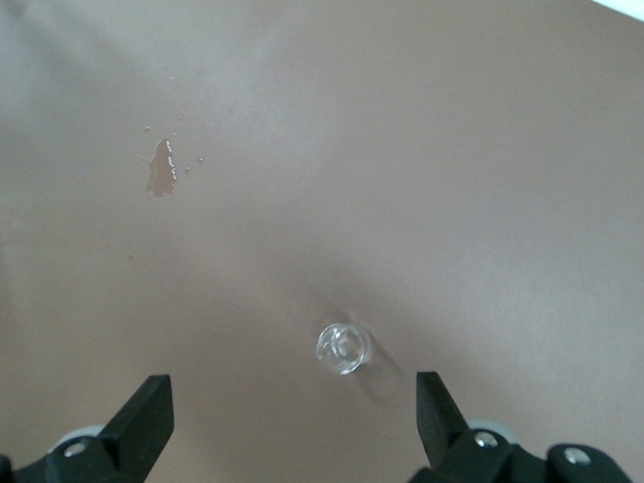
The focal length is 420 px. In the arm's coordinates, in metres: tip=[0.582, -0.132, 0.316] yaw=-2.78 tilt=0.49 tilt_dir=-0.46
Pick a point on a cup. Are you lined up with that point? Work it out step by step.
Cup: pixel (345, 349)
Where the gripper would land: (411, 343)
Error right in the picture: about -0.076 m
Error up in the picture: about -0.006 m
Picture right, in the arm's axes = (cos(yaw), sin(yaw)) = (cos(-2.78), sin(-2.78)) = (-0.935, -0.354)
Picture up, in the arm's axes = (-sin(yaw), cos(yaw)) = (0.354, -0.935)
Move = error right * picture right + error up * picture up = -0.076 * (-0.935, -0.354) + (-0.006) * (0.354, -0.935) = (0.069, 0.033) m
New position = tip + move = (0.582, -0.132) + (0.069, 0.033) = (0.651, -0.099) m
Length of the move = sqrt(0.069^2 + 0.033^2) = 0.076 m
Lined up (within 0.02 m)? 0.076 >= 0.02, so no
